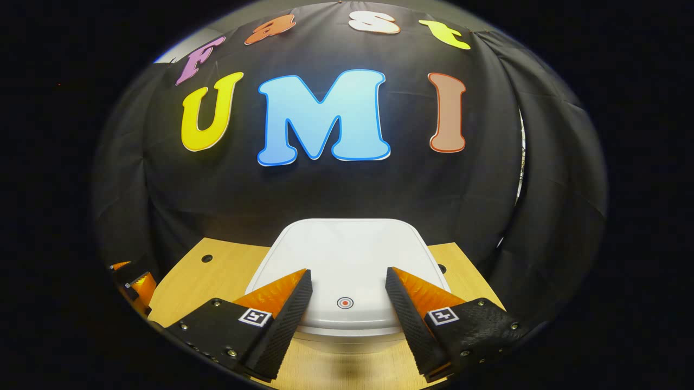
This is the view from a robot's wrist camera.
depth of the point at (335, 190)
Report lengths in cm.
around 47.5 centimetres
What is the depth value of the point at (495, 168), in cm?
around 44.9 centimetres
Which is at a greater distance from the camera, the point at (429, 119) or the point at (349, 316)?
the point at (429, 119)
the depth at the point at (433, 95), in cm?
around 36.5 centimetres
Quick one: depth of the point at (470, 99), in cm?
around 37.3 centimetres
What's the camera depth reading for the point at (234, 203), in cm?
around 49.8 centimetres
Give an estimate of the distance between the point at (335, 190) and the point at (349, 316). Report lengths in cm.
around 38.9 centimetres
